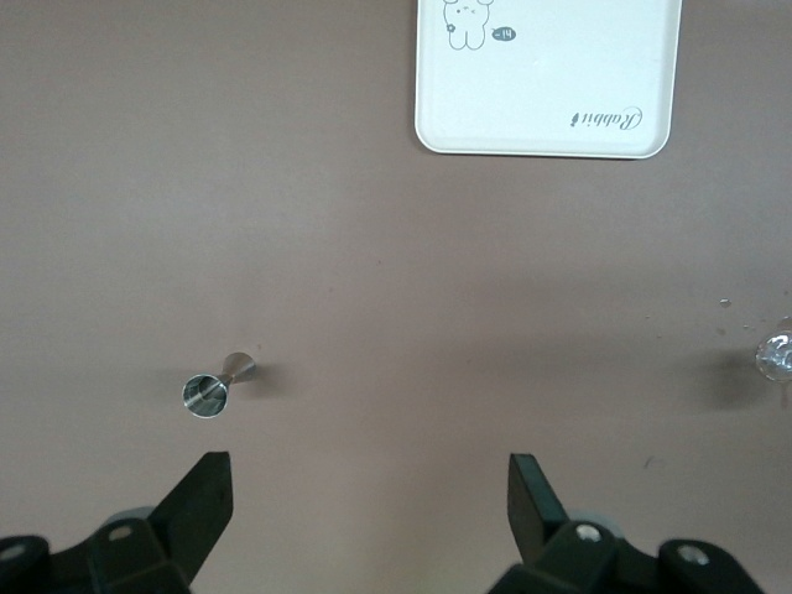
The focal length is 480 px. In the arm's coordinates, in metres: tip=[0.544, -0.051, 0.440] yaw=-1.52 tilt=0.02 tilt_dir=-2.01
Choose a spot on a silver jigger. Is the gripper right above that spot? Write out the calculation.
Silver jigger: pixel (204, 392)
Spot straight below the gripper: (386, 317)
Gap right in the image ≈ -0.194 m
Gap up in the image ≈ -0.062 m
Image right, in the arm's axes = (cos(yaw), sin(yaw)) = (cos(-1.52), sin(-1.52)) = (0.051, -0.999)
Image up, in the arm's axes = (-sin(yaw), cos(yaw)) = (0.999, 0.051)
Move = gap right × image right + gap up × image up = -0.194 × (0.051, -0.999) + (-0.062) × (0.999, 0.051) = (-0.072, 0.191) m
Target = tip + move = (0.544, -0.051) + (-0.072, 0.191) = (0.472, 0.140) m
Distance to move = √((-0.072)² + 0.191²) = 0.204 m
Lined up (within 0.02 m)? 0.204 ≥ 0.02, so no
